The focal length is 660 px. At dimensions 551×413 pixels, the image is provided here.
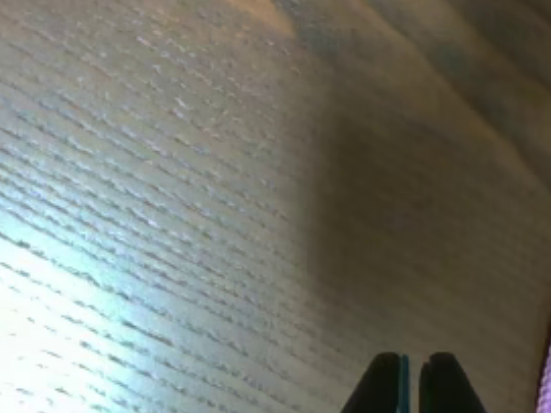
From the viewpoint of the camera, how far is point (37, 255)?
0.552 ft

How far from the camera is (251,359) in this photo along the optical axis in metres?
0.173

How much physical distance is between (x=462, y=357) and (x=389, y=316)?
24 millimetres

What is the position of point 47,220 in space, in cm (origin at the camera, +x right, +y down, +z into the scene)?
(-5.1, 0.3, 16.7)

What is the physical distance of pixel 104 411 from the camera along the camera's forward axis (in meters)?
0.173

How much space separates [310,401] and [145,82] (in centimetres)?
8.9

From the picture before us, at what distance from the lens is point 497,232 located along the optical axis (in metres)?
0.171

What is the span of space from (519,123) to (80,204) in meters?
0.111

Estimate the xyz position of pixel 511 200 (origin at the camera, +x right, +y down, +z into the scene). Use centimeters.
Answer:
(6.3, -0.1, 17.0)

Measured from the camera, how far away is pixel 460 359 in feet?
0.574

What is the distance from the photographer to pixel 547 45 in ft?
0.543

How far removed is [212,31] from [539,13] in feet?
0.281

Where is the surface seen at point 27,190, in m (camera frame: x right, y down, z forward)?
(-0.056, -0.004, 0.166)

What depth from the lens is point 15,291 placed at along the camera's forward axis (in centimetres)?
16.9

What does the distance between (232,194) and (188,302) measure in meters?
0.028

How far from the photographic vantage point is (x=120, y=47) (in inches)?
6.42

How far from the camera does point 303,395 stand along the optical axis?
0.174 metres

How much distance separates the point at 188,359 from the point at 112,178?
4.8 centimetres
